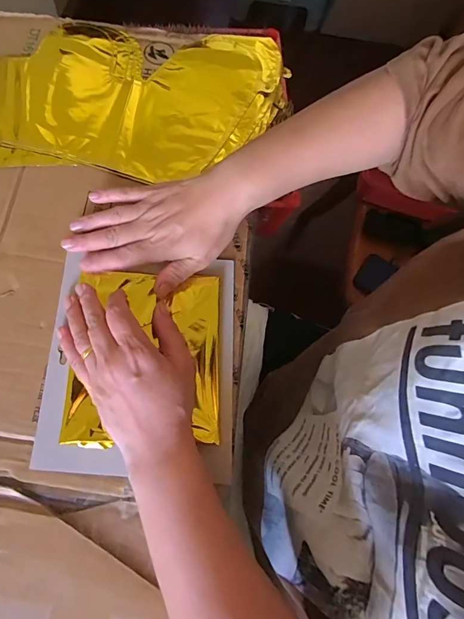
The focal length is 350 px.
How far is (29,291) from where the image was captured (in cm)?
30.1

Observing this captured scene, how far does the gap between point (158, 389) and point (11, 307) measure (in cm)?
16.3

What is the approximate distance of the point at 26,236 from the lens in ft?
1.01

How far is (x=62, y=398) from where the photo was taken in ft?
0.96

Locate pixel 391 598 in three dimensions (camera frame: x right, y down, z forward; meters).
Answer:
(0.076, 0.146, 0.232)

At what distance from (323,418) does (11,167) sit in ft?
1.33

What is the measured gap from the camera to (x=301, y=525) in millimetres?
321

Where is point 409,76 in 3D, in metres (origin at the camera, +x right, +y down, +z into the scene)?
(0.136, -0.191, 0.291)

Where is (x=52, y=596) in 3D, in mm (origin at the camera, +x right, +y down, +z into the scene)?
(-139, 207, 271)

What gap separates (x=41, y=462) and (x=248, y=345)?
1.065 feet

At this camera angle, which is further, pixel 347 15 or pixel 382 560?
pixel 347 15

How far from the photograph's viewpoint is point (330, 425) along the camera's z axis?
1.198 feet

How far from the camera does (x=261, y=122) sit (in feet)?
1.29

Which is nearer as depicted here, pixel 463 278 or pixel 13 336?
pixel 463 278

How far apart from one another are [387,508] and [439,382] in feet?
0.26

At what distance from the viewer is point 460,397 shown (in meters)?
0.24

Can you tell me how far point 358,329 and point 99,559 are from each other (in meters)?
0.29

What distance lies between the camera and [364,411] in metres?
0.29

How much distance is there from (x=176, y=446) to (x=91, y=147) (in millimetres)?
302

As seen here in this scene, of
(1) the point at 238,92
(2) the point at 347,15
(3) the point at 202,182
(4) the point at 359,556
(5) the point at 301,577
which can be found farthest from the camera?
(2) the point at 347,15

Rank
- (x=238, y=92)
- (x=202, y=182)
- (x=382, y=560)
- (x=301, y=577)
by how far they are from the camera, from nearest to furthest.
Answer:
(x=382, y=560)
(x=202, y=182)
(x=301, y=577)
(x=238, y=92)

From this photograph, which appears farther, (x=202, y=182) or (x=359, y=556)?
(x=202, y=182)

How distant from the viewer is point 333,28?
1.65 meters
